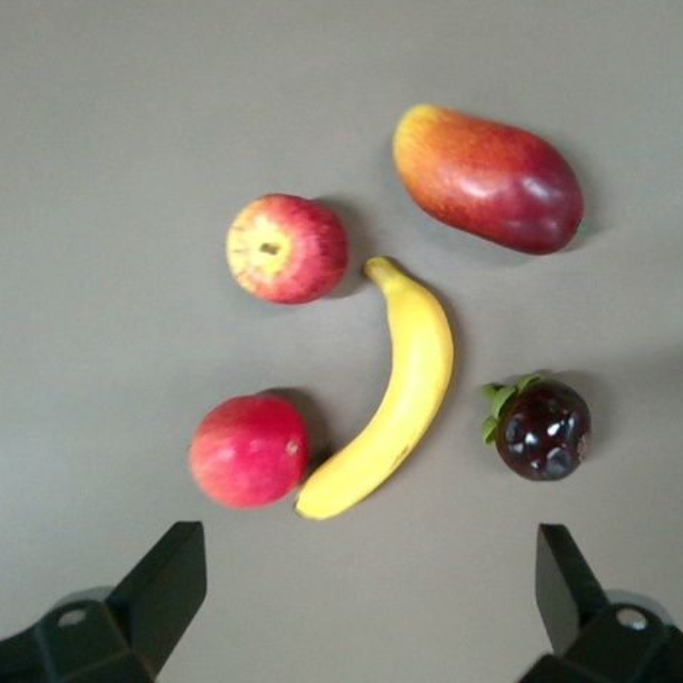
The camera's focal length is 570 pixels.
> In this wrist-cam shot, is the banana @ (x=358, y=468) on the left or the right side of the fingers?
left
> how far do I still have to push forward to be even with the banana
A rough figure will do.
21 cm
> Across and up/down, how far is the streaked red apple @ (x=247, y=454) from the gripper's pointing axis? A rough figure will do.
9 cm to the left; 3 cm down
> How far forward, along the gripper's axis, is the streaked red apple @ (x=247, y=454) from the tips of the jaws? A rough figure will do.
20 cm
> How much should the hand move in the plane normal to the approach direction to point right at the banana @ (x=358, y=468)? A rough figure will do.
2 cm to the left; 4 cm down
